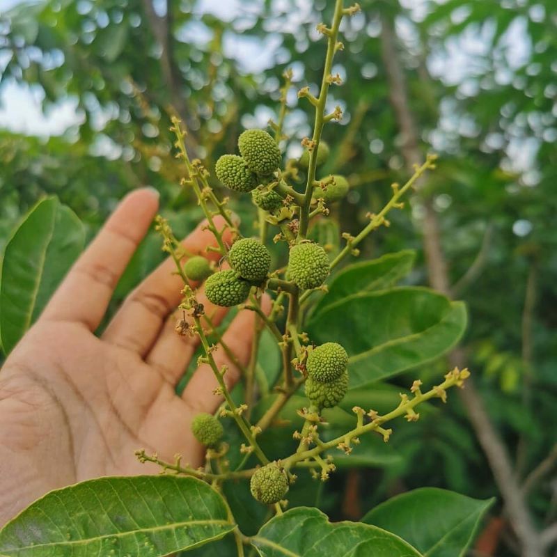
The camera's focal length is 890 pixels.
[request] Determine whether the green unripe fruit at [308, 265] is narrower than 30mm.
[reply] Yes
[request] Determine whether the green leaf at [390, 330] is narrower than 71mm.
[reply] Yes
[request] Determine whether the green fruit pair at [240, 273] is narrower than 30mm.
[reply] Yes
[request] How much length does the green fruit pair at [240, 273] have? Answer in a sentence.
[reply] The object referred to as the green fruit pair at [240, 273] is roughly 31mm long.
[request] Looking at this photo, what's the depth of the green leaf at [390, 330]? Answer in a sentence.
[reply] The green leaf at [390, 330] appears at a camera distance of 442mm.
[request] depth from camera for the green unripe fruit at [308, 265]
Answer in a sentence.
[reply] The green unripe fruit at [308, 265] lies at roughly 356mm from the camera.
